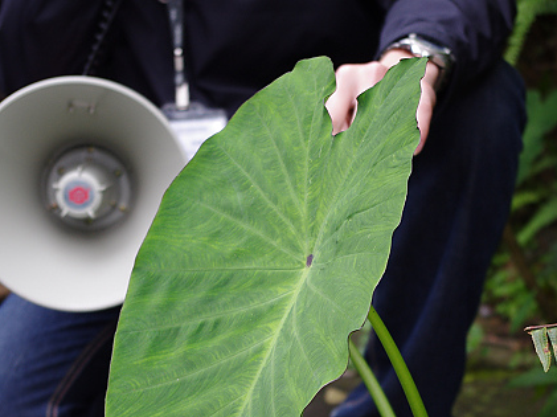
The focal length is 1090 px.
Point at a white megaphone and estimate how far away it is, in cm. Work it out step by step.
Location: (68, 188)
Opposite edges: (23, 297), (110, 82)
Span in the image = √((110 − 23)² + (297 − 82)²) = 232 px
True span ≈ 22.6 cm
Depth = focal length × true span / span in the image = 1090 × 22.6 / 232 = 106.2 cm
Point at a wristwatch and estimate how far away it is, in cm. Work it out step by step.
Location: (430, 53)
Opposite edges: (400, 39), (450, 70)
Span in the image = √((450 − 400)² + (70 − 39)²) = 59 px
True span ≈ 5.3 cm
Depth = focal length × true span / span in the image = 1090 × 5.3 / 59 = 97.9 cm
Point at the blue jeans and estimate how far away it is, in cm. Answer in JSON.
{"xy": [416, 298], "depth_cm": 111.5}
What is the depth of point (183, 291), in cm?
81.8
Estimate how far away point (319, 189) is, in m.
0.817
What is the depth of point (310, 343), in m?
0.774
